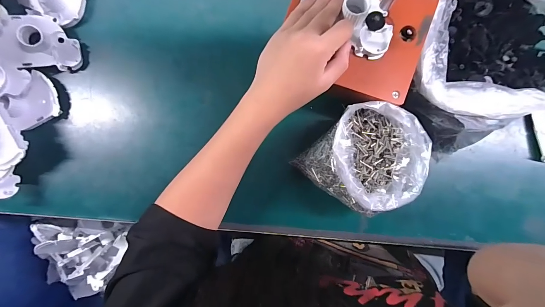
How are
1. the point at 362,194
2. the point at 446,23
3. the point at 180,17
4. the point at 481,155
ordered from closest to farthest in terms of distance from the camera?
the point at 362,194, the point at 446,23, the point at 481,155, the point at 180,17

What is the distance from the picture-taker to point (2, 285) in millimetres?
571

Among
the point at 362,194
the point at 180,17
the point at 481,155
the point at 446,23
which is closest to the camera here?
the point at 362,194

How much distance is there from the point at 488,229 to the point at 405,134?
0.569ft

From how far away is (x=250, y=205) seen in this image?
0.363 m

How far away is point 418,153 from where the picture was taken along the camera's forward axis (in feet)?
0.980

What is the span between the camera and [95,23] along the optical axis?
39.3 cm

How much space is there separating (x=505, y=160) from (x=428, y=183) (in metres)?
0.100

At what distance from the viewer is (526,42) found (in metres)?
0.351

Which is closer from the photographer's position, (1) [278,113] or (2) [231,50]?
(1) [278,113]

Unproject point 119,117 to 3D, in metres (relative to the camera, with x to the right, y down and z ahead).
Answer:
(-0.213, -0.051, 0.386)

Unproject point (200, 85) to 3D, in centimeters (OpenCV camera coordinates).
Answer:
(-10.2, -9.6, 39.2)

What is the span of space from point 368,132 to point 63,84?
418 millimetres

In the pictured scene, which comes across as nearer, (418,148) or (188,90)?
(418,148)

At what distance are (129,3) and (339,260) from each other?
455mm

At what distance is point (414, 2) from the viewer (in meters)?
0.299

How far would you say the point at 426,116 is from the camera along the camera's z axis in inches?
13.45

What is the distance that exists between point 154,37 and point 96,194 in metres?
0.227

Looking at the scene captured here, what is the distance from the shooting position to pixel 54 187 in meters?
0.377

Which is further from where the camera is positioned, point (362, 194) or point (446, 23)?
point (446, 23)

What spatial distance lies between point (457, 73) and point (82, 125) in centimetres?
49.9

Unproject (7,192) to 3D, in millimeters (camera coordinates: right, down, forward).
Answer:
(-339, 49, 352)

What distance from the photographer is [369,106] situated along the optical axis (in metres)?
0.292
